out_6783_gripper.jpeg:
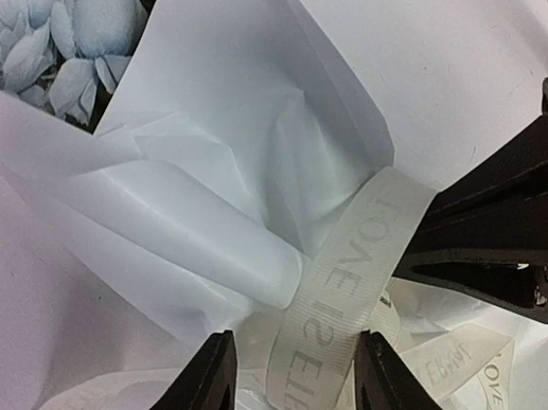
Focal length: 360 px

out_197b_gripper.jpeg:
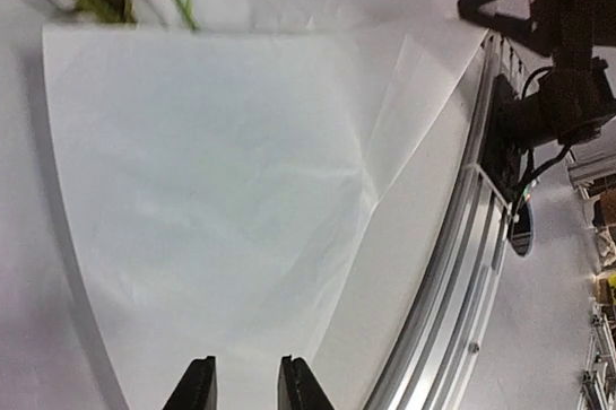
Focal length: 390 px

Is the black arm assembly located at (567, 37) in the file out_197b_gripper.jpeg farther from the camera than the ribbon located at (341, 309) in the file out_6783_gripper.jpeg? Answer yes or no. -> Yes
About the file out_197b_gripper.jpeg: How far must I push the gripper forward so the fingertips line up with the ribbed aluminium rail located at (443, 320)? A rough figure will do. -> Roughly 0.14 metres
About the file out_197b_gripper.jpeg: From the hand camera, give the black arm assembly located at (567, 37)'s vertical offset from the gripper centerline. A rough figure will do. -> 0.09 metres up
